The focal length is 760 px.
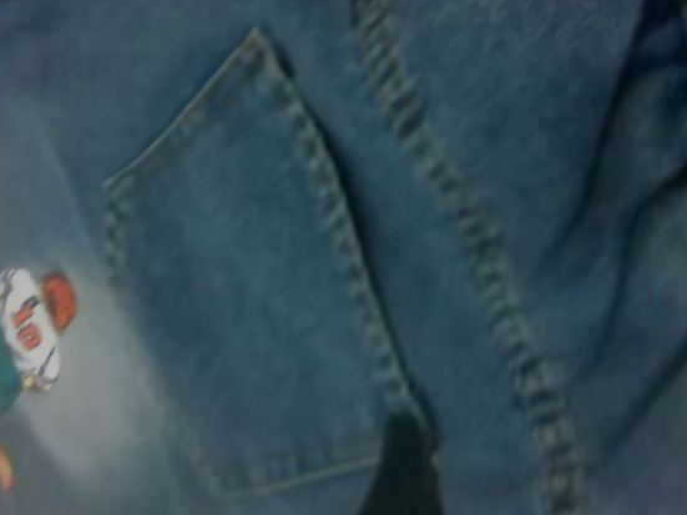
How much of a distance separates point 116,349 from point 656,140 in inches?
8.93

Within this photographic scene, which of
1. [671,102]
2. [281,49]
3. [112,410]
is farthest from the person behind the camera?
[112,410]

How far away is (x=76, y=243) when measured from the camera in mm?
305

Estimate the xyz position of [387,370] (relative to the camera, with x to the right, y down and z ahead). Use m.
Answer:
(0.011, 0.030, 0.199)

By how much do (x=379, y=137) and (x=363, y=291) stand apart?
0.041 meters

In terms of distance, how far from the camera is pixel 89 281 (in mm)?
304

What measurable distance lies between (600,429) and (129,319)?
0.619 feet

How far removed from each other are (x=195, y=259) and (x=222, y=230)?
0.065ft

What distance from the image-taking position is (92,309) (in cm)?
30.8

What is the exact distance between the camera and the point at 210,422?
0.263 m

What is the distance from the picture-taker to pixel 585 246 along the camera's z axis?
0.150m

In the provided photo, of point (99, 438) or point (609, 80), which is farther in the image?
point (99, 438)

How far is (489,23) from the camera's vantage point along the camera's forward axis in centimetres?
15.3

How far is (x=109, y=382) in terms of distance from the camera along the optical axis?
31.1 centimetres

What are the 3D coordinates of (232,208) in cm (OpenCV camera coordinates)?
(-3.4, -1.5, 23.1)

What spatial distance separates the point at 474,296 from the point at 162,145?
0.126 m

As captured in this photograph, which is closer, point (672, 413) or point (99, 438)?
point (672, 413)

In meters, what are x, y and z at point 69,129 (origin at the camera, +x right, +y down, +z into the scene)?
(-0.103, -0.048, 0.288)

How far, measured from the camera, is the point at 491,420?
0.583 feet

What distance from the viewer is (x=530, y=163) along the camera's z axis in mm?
154

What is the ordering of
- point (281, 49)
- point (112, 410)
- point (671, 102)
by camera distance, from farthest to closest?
point (112, 410), point (281, 49), point (671, 102)

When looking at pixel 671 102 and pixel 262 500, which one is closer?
pixel 671 102
